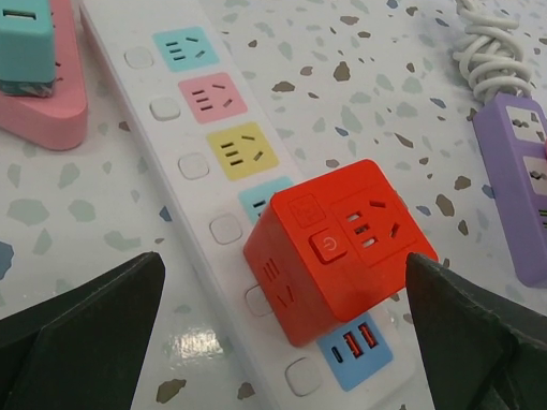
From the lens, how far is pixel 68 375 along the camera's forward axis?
0.310 ft

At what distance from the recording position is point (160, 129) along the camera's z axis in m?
0.244

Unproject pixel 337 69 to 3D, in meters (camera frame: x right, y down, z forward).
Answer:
(0.054, -0.114, 0.346)

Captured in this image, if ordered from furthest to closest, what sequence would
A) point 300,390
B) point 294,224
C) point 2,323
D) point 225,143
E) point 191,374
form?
point 225,143
point 191,374
point 300,390
point 294,224
point 2,323

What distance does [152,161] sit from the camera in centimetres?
23.9

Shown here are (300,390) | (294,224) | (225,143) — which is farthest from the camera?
(225,143)

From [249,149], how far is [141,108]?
0.066 meters

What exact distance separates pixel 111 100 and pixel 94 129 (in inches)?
0.99

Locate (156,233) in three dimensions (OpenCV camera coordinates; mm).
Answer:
(-67, 16, 248)

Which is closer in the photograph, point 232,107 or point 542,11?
point 232,107

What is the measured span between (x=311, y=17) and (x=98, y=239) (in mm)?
263

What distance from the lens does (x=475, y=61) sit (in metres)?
0.337

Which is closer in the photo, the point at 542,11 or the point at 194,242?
the point at 194,242

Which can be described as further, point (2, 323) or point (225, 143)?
point (225, 143)

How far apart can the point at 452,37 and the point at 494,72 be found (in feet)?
0.311

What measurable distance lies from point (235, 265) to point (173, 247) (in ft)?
0.158

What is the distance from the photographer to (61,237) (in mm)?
235

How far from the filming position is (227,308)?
20.8 cm

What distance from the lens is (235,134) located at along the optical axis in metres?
0.254

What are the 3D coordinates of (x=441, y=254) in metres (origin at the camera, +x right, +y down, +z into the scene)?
(0.118, 0.035, 0.287)

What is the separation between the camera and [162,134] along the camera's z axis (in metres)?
0.243

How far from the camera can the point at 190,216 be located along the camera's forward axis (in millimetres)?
224

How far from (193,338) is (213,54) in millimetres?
178
